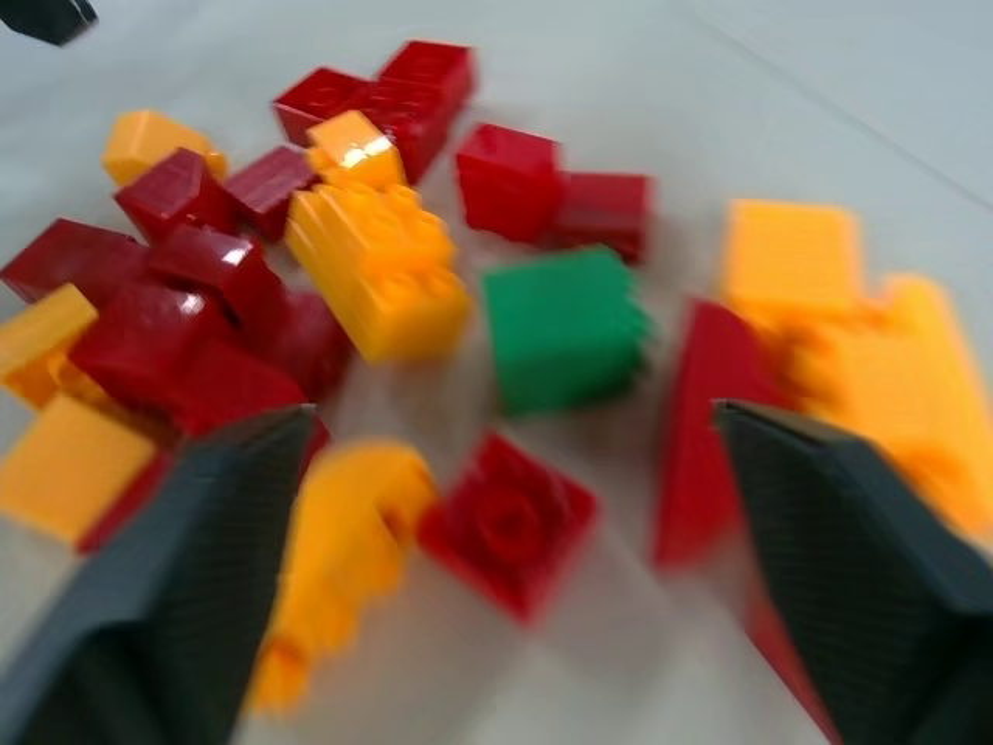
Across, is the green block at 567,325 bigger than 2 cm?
yes
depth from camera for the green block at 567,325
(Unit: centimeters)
15.0 cm
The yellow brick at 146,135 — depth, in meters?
0.225 m
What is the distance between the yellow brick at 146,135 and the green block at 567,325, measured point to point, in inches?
7.1 in
